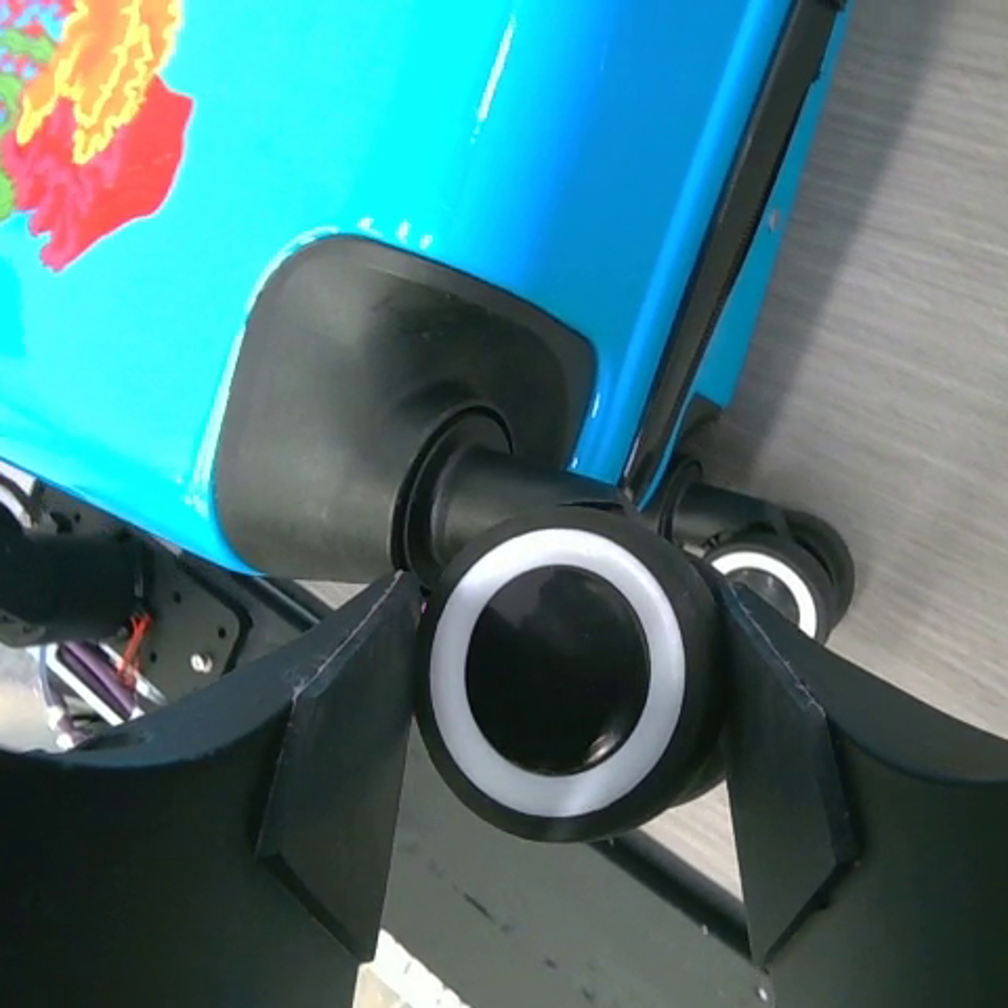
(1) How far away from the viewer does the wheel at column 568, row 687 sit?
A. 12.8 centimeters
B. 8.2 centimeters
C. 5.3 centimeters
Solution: A
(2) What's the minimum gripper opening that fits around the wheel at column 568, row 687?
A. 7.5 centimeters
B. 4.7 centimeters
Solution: B
